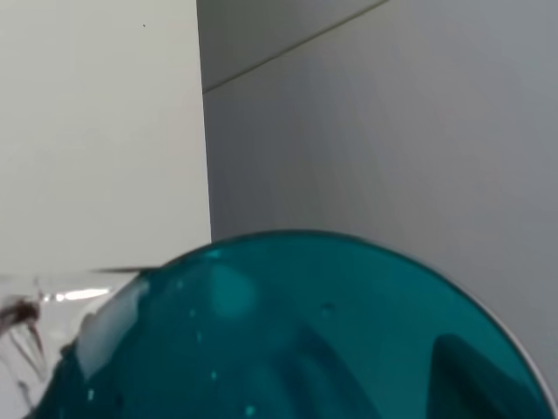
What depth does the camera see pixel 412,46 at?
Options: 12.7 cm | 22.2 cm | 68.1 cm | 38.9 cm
38.9 cm
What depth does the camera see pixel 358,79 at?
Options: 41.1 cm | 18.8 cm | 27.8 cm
41.1 cm
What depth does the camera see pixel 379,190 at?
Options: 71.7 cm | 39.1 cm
39.1 cm
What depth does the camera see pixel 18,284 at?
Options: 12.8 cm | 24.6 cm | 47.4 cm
24.6 cm
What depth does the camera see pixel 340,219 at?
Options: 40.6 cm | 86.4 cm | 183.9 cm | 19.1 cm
40.6 cm
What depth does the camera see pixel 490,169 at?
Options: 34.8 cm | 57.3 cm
34.8 cm
